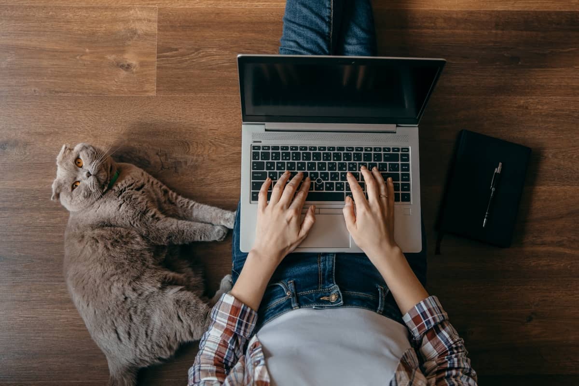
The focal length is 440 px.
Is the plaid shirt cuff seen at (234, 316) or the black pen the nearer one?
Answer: plaid shirt cuff
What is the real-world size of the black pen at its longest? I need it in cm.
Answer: 14
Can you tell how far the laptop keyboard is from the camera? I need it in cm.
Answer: 80
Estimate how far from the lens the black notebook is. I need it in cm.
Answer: 93
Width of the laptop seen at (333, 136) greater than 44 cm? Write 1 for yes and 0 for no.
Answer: 0
